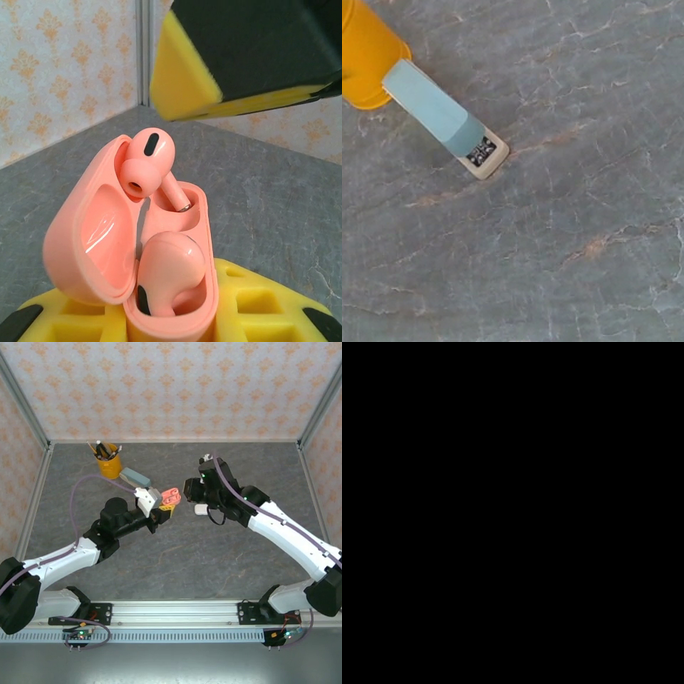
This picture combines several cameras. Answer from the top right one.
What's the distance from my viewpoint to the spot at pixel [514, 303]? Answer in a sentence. The spot at pixel [514, 303] lies at roughly 35.8 cm from the camera.
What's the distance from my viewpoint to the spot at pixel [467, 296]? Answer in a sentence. The spot at pixel [467, 296] lies at roughly 37.6 cm from the camera.
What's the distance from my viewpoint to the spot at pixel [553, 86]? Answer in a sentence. The spot at pixel [553, 86] lies at roughly 42.1 cm from the camera.
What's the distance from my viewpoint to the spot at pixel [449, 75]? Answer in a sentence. The spot at pixel [449, 75] lies at roughly 47.7 cm from the camera.
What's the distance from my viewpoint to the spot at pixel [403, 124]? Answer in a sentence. The spot at pixel [403, 124] lies at roughly 47.7 cm from the camera.
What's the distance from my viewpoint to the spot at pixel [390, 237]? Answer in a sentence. The spot at pixel [390, 237] lies at roughly 42.8 cm from the camera.
